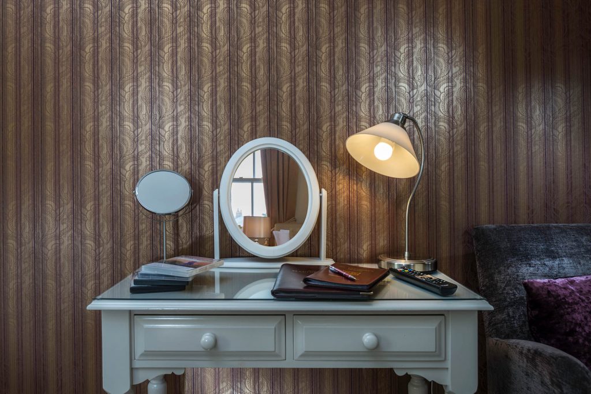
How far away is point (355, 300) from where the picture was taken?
3.72 feet

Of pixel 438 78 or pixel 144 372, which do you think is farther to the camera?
pixel 438 78

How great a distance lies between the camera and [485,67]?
1.71 metres

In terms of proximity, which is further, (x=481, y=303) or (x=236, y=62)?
(x=236, y=62)

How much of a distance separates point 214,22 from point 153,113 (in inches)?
19.7

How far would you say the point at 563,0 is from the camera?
1716 millimetres

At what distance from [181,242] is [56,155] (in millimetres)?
697

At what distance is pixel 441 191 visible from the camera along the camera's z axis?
170 centimetres

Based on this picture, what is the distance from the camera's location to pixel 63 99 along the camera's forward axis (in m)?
1.68

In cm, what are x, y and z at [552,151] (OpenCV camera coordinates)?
(121, -22, 172)

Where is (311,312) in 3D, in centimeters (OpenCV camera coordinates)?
(5, 36, 115)

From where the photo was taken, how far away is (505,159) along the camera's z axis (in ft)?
5.60

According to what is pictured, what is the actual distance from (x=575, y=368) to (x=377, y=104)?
3.91 ft

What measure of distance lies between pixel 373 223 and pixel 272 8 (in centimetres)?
109

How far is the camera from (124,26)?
5.50 feet

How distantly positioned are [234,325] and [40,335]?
1137mm

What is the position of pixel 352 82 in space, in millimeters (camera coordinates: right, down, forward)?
(262, -527, 1686)

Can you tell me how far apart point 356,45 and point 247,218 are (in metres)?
0.94

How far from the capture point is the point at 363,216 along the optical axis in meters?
1.70

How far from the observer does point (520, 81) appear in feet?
5.61
